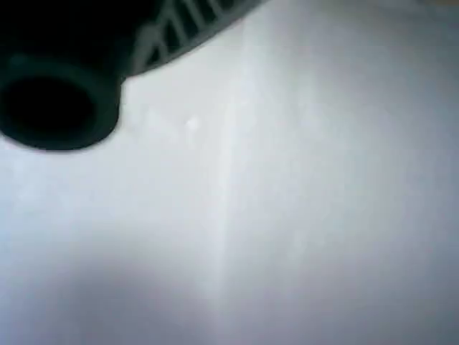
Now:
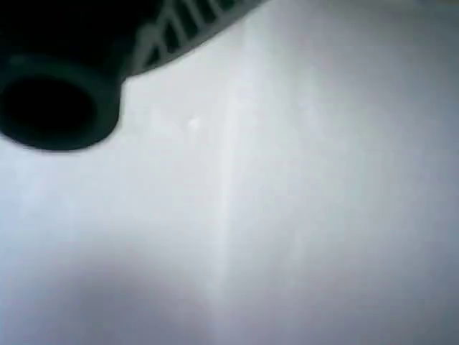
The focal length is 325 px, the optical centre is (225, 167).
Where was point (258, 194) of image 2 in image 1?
[256, 195]
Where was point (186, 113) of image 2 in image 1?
[184, 113]
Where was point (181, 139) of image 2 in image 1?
[180, 140]
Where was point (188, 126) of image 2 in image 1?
[187, 126]
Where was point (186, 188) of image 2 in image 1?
[184, 189]
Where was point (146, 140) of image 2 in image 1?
[144, 140]
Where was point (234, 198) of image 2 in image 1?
[233, 199]
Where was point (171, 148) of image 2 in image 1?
[169, 148]
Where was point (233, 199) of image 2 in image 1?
[231, 200]
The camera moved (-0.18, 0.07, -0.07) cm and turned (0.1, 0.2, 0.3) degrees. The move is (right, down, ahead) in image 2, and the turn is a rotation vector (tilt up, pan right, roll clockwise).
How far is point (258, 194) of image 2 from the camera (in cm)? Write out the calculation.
Same point in image 1: (256, 195)
Lens distortion: small
With the camera's turn undone = (256, 195) rotated by (-0.1, -0.2, -0.3) degrees = (255, 195)
Disparity in x = 255 - 258 = -3 px, too small to triangulate
Estimated depth ~ 20.3 cm
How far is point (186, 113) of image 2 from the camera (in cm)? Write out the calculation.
Same point in image 1: (184, 113)
Lens distortion: small
With the camera's turn undone = (184, 113) rotated by (-0.1, -0.2, -0.3) degrees = (183, 114)
Disparity in x = 183 - 186 = -3 px, too small to triangulate
Estimated depth ~ 18.5 cm
